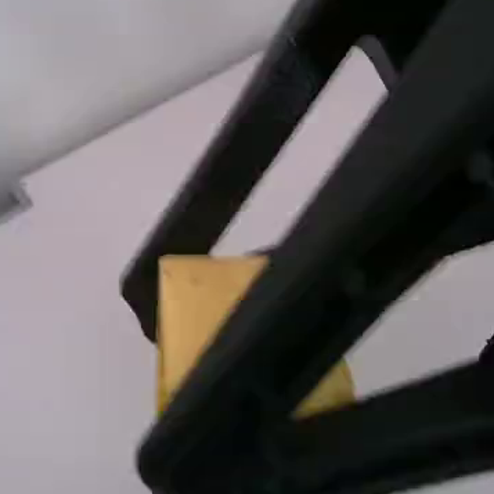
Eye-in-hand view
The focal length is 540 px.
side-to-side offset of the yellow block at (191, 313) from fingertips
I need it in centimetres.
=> 0.5 cm to the left.
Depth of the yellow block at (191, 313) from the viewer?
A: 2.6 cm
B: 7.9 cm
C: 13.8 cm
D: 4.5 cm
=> B
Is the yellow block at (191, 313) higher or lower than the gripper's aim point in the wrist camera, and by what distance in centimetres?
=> 2.0 cm up.
